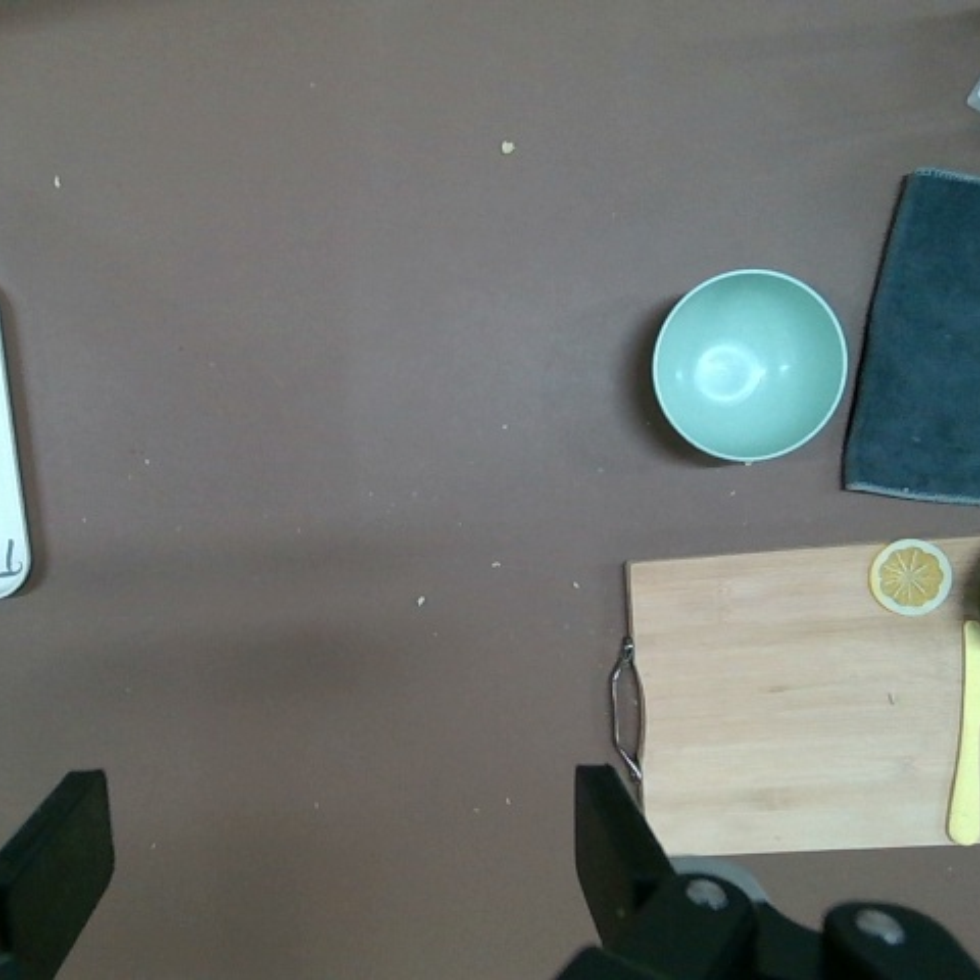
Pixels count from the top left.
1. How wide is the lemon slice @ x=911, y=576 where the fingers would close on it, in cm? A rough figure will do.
6cm
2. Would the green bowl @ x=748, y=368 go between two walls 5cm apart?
nope
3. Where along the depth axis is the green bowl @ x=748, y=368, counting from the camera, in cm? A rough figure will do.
59cm
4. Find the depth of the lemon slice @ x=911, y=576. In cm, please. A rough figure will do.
59cm
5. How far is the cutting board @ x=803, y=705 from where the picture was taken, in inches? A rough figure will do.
24in
